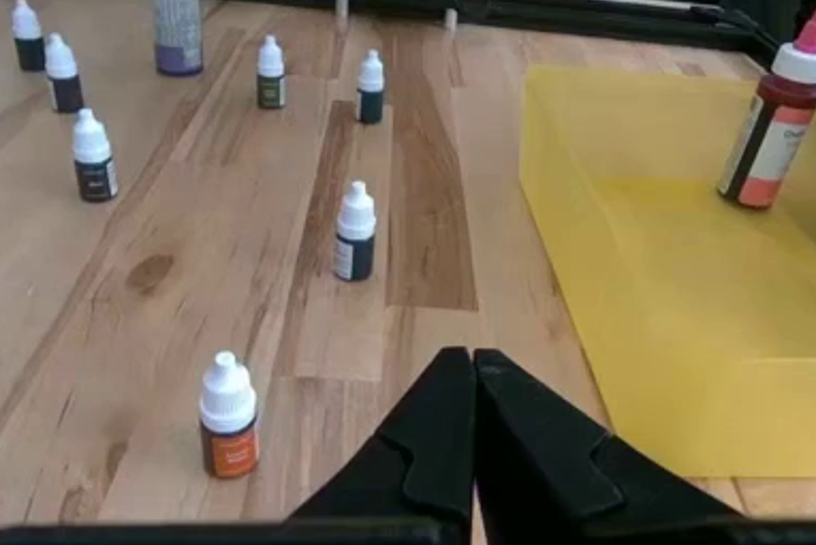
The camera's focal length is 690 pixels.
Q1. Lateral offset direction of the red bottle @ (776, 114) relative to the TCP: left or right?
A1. Right.

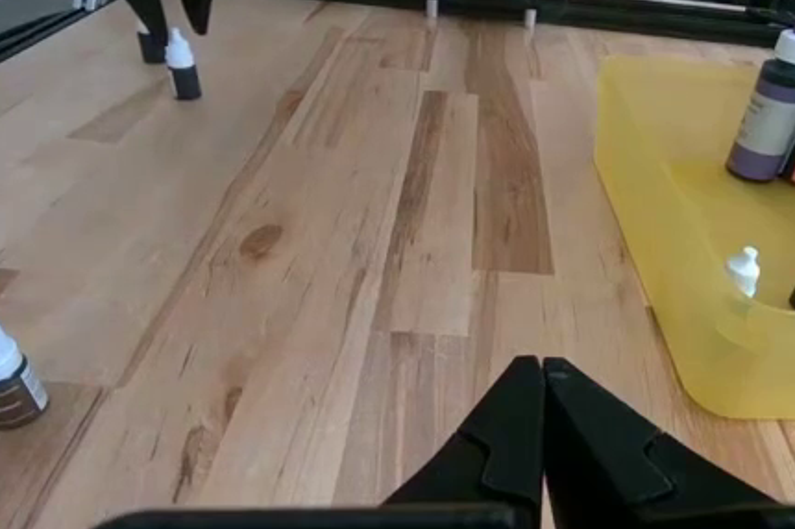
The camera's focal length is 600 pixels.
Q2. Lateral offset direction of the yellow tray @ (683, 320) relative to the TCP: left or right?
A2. Right.

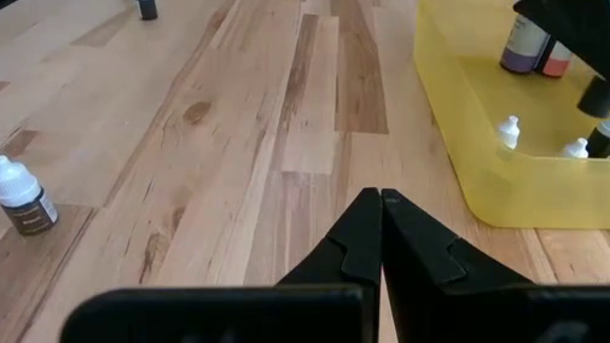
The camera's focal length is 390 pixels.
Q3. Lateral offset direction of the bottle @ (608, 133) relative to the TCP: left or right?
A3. Right.

